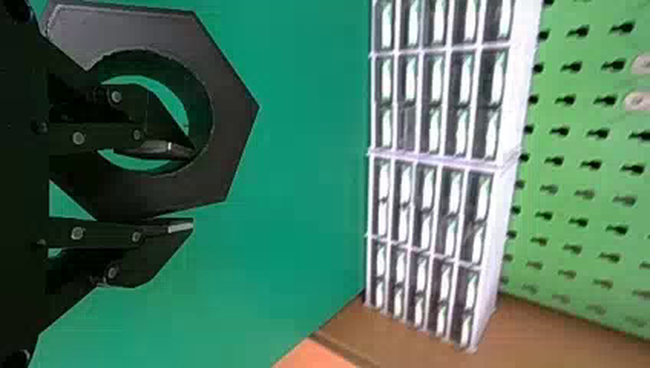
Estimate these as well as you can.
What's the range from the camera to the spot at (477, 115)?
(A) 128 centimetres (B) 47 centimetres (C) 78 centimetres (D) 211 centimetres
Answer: B
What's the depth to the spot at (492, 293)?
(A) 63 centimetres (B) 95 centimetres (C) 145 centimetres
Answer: A
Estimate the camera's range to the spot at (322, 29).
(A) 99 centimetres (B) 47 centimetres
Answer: B
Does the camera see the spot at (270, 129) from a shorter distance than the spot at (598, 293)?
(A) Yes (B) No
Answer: A
